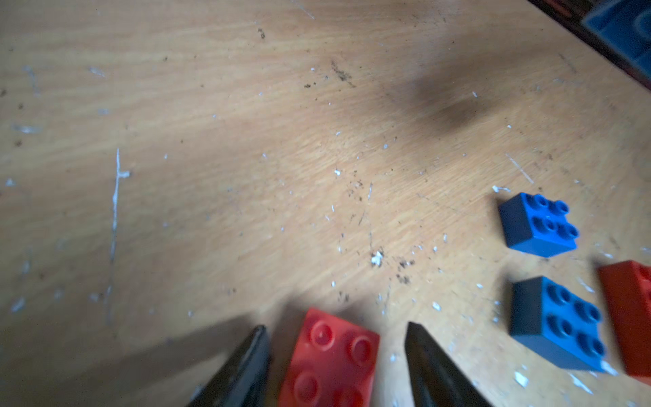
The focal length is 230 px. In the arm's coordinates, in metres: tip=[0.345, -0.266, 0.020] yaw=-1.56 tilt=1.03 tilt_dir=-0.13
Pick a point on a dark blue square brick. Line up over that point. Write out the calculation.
Dark blue square brick: at (554, 320)
Spot straight below the gripper: (332, 335)
Gap right in the picture ≈ 0.109 m
Gap up in the picture ≈ 0.007 m
Picture right, in the arm's axes = (cos(yaw), sin(yaw)) = (cos(-1.56), sin(-1.56)) = (0.011, -1.000)
Picture up, in the arm's axes = (-sin(yaw), cos(yaw)) = (1.000, 0.011)
Move = gap right × picture right + gap up × picture up = 0.109 × (0.011, -1.000) + 0.007 × (1.000, 0.011) = (0.008, -0.109) m
Goal = tip + move = (0.345, -0.266) + (0.008, -0.109) = (0.353, -0.375) m
Distance to move = √(0.008² + (-0.109)²) = 0.109 m
Lined up to begin with (within 0.02 m)? 0.109 ≥ 0.02, so no
